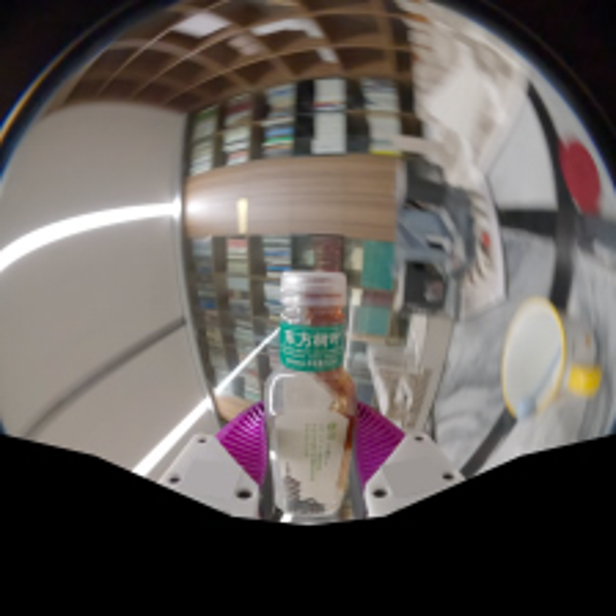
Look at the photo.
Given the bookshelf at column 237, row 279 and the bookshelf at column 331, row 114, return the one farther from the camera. The bookshelf at column 237, row 279
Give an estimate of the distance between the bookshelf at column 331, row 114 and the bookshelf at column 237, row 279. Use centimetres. Around 197.1 cm
